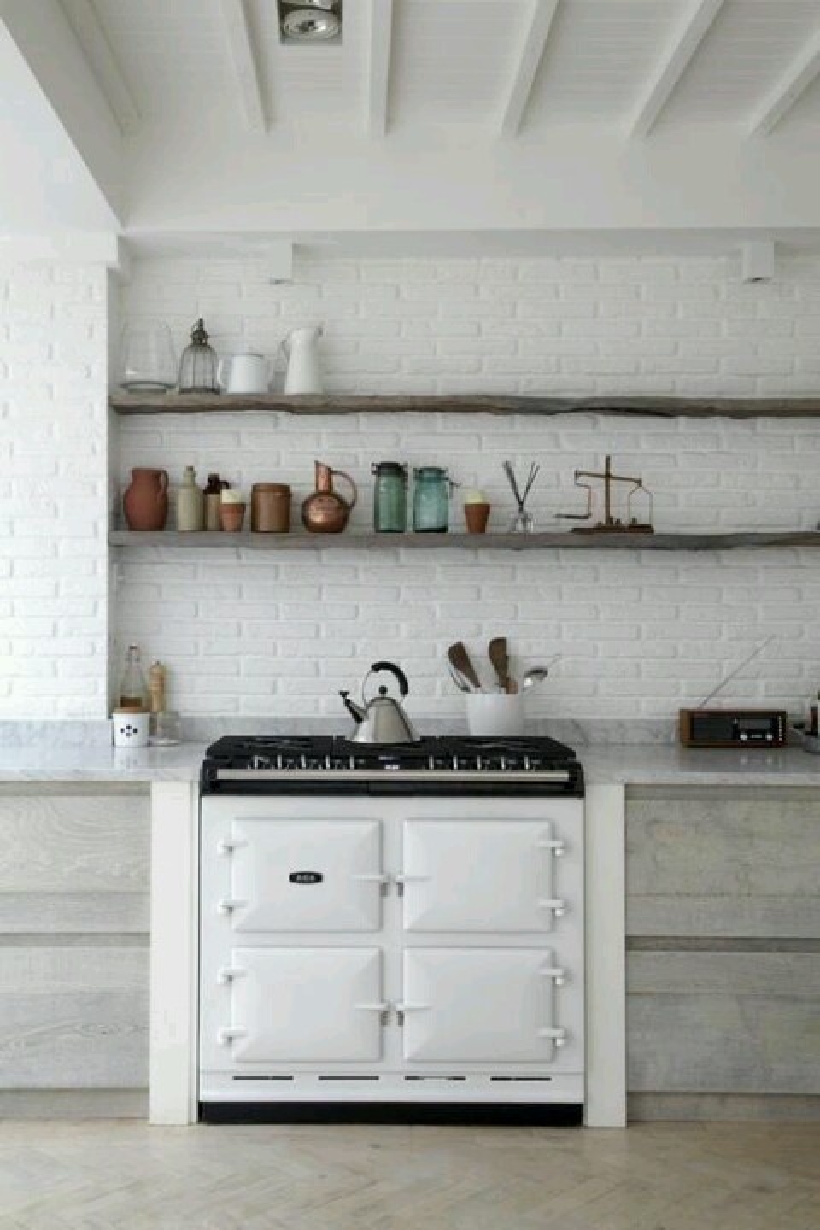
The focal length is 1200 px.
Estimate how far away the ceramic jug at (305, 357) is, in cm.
385.9
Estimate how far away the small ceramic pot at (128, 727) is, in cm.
371.7
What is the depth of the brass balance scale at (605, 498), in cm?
398.2
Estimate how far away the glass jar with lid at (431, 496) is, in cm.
387.1
